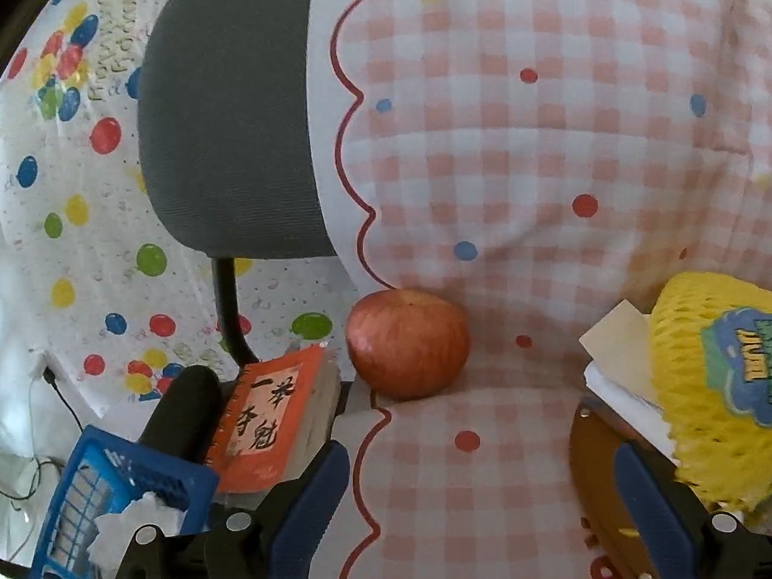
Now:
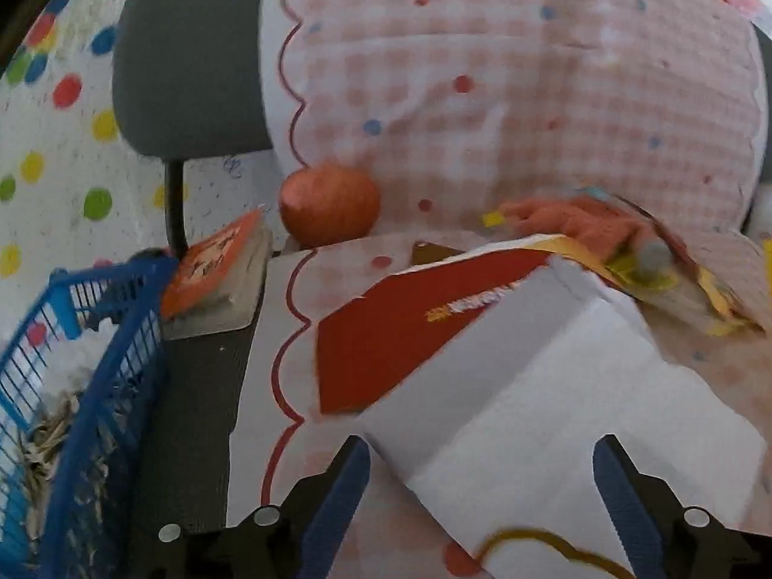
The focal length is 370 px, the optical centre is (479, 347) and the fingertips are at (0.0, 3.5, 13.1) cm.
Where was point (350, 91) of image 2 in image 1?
[434, 204]
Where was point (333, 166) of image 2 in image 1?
[414, 290]
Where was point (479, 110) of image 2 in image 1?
[603, 241]
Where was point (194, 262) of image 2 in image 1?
[245, 405]
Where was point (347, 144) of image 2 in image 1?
[431, 265]
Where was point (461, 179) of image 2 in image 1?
[570, 320]
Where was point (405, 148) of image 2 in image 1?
[504, 276]
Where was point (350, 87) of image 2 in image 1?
[433, 198]
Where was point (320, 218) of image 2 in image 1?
[395, 376]
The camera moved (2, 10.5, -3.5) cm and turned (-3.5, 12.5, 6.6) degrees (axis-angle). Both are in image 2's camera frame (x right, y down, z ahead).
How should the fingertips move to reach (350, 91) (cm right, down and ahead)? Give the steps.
Match in image 1: (434, 204)
Lens distortion: too large to triangulate
Depth by eye ≈ 21.9 cm
Right of the camera ≈ -9.8 cm
Down from the camera ≈ -19.5 cm
Offset = (right, down, depth) − fingertips = (-9.8, -19.5, 21.9) − (0.0, 3.5, 13.1) = (-9.8, -23.0, 8.8) cm
If I closed now, would that point be between the fingertips? no
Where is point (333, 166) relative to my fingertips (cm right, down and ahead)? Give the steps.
Match in image 1: (414, 290)
Lens distortion: too large to triangulate
Depth by eye ≈ 24.8 cm
Right of the camera ≈ -11.4 cm
Down from the camera ≈ -14.1 cm
Offset = (right, down, depth) − fingertips = (-11.4, -14.1, 24.8) − (0.0, 3.5, 13.1) = (-11.4, -17.6, 11.7) cm
If I closed now, would that point be between the fingertips? no
